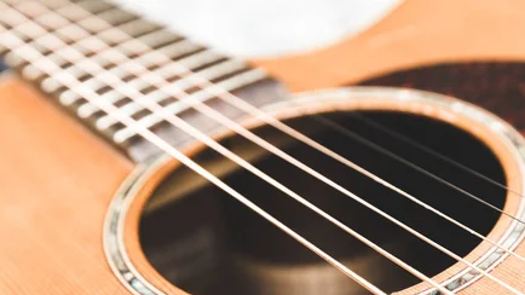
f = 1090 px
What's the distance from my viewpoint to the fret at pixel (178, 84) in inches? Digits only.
12.8
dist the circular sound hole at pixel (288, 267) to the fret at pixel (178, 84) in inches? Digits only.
2.5
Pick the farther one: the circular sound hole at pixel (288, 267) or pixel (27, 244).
circular sound hole at pixel (288, 267)
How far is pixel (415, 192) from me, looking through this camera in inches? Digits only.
12.7
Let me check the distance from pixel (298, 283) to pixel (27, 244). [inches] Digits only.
3.4
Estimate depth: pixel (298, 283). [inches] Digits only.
13.1
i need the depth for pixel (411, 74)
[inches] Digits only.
13.0
